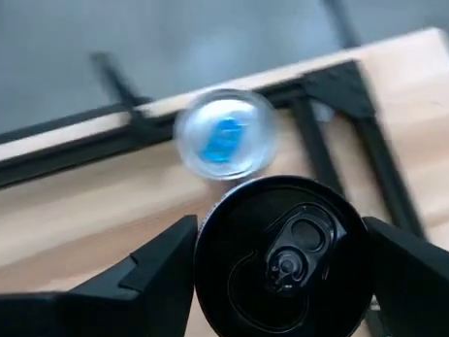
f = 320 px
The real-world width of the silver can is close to 6 centimeters.
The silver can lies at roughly 17 centimeters from the camera.
